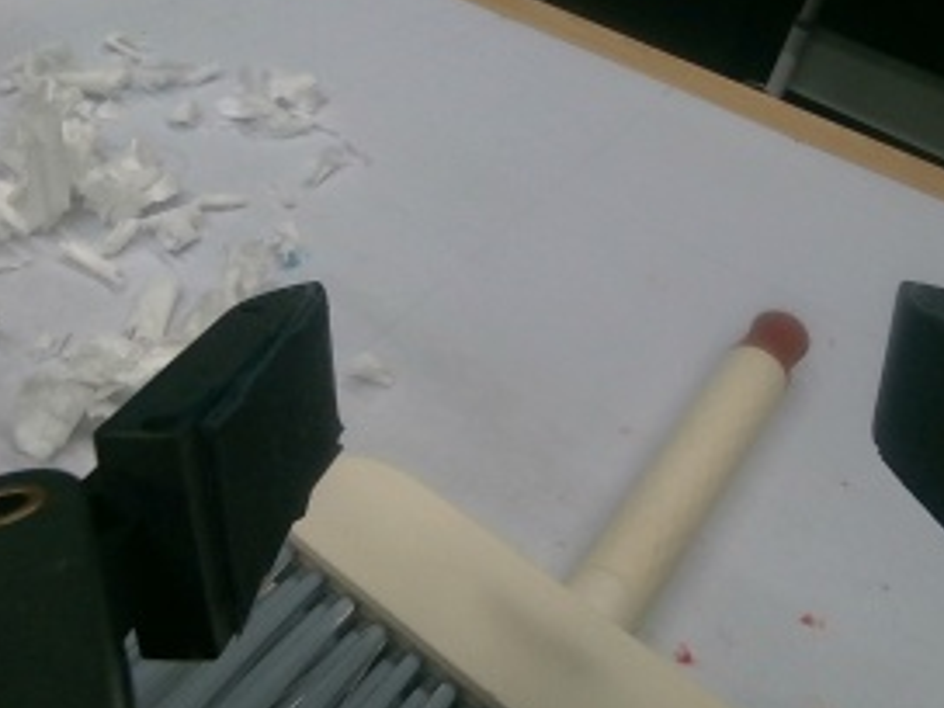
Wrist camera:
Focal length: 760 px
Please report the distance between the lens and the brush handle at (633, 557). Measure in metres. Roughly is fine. 0.20 metres
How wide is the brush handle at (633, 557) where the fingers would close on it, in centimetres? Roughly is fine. 2 centimetres
